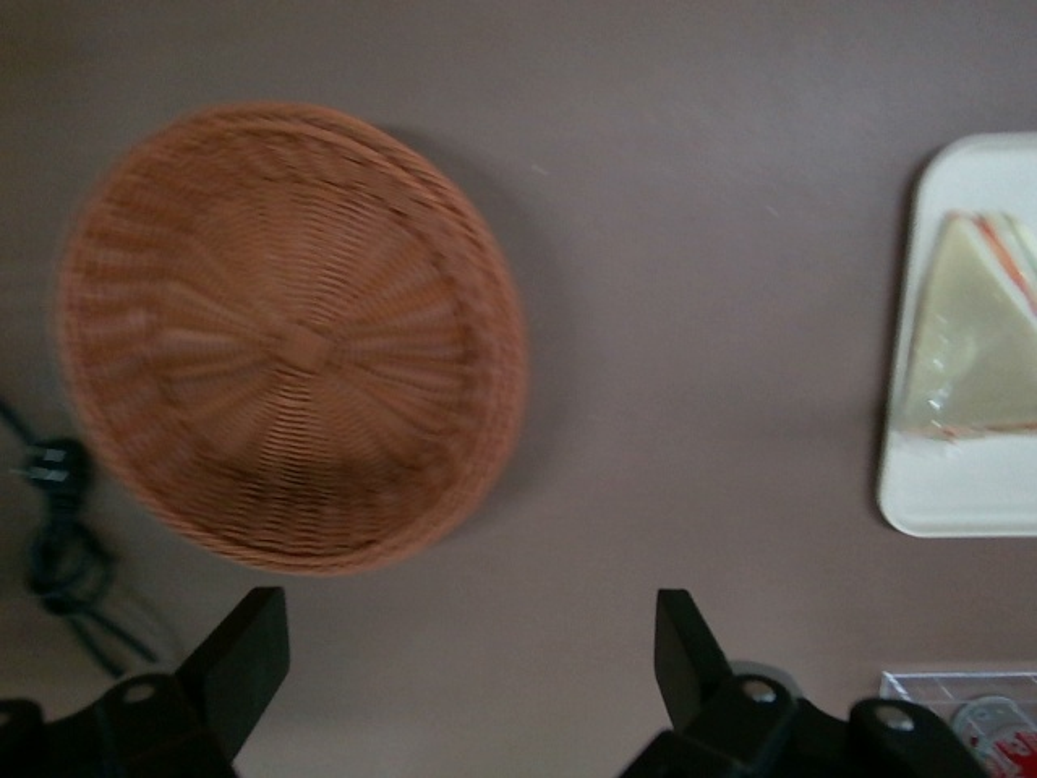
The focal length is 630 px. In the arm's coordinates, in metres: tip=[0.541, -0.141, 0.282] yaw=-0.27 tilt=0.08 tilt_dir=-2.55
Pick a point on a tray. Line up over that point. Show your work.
Tray: pixel (955, 487)
Where the gripper would land: (519, 400)
Error right in the image ≈ 0.307 m
Error up in the image ≈ -0.076 m
Image right, in the arm's axes = (cos(yaw), sin(yaw)) = (cos(-0.27), sin(-0.27)) = (0.964, -0.267)
Image up, in the arm's axes = (-sin(yaw), cos(yaw)) = (0.267, 0.964)
Move = error right × image right + error up × image up = 0.307 × (0.964, -0.267) + (-0.076) × (0.267, 0.964) = (0.276, -0.155) m
New position = tip + move = (0.541, -0.141) + (0.276, -0.155) = (0.817, -0.296) m
Distance to move = √(0.276² + (-0.155)²) = 0.317 m
Lined up before moving (within 0.02 m)? 0.317 ≥ 0.02, so no
